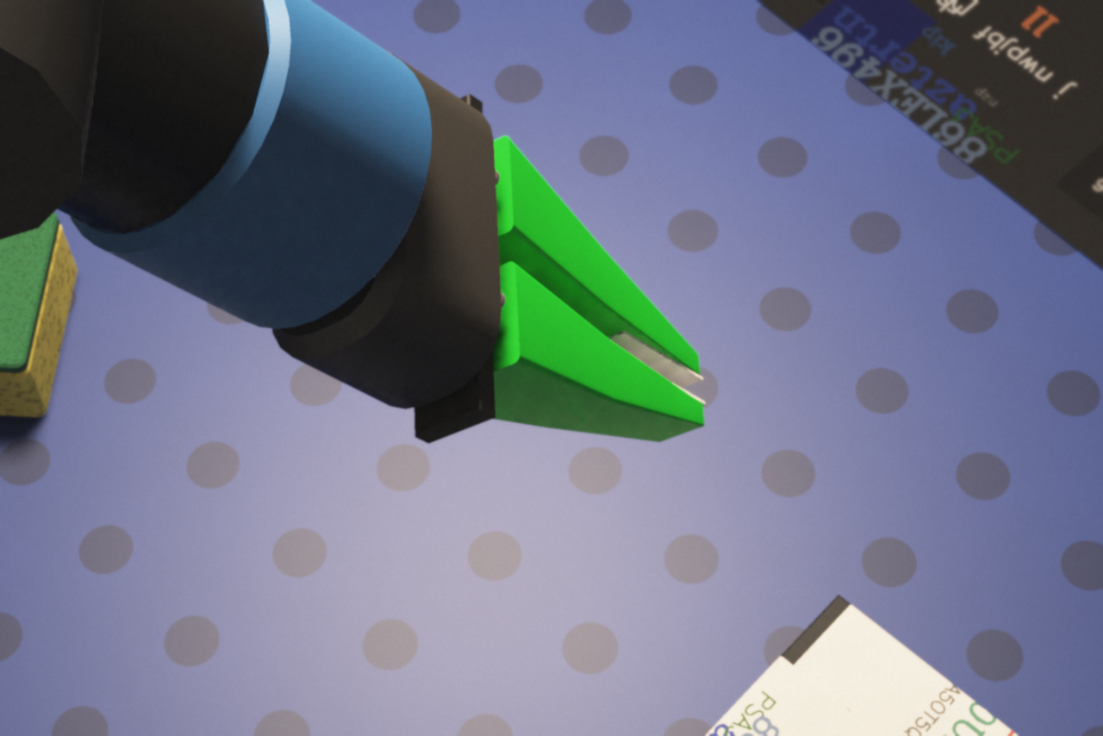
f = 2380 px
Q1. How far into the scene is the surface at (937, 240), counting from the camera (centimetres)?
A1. It's about 96 centimeters away.

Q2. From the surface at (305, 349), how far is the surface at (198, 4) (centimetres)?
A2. About 9 centimeters apart.

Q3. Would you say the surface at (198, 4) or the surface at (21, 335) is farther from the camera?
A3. The surface at (21, 335) is the farther one.

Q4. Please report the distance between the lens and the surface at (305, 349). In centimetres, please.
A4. 54 centimeters from the camera.

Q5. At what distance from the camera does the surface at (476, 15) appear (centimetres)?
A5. Approximately 102 centimeters.

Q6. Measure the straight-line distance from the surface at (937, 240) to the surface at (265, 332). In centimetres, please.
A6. Close to 27 centimeters.

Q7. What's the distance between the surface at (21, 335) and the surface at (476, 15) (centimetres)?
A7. It's about 25 centimeters.

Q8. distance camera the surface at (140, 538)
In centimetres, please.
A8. That's 90 centimeters.

